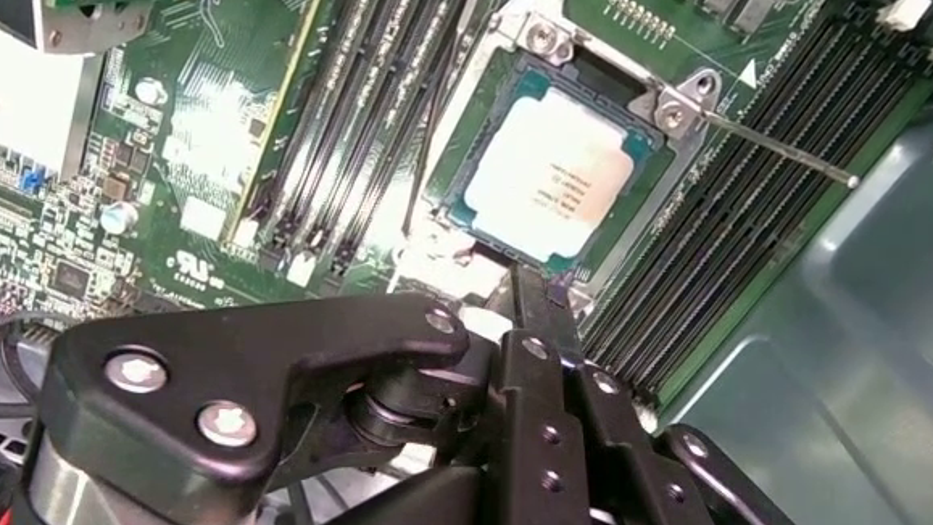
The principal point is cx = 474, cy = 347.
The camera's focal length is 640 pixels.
In centimeters, what is the displacement from the camera's optical center to the socket? Use the axes x right, y down, z forward. -> (6.0, -6.5, 20.0)
camera frame is x right, y down, z forward. where is the cpu, in centimeters? -> (2.6, -5.4, 19.9)
